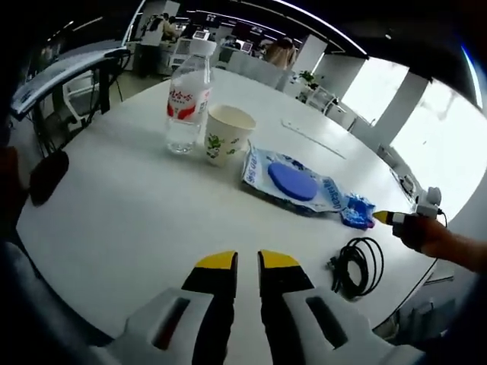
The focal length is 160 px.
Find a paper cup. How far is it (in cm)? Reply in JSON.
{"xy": [230, 125], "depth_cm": 19.6}
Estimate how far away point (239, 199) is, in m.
0.228
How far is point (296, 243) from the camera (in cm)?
21.1
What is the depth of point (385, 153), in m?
1.722
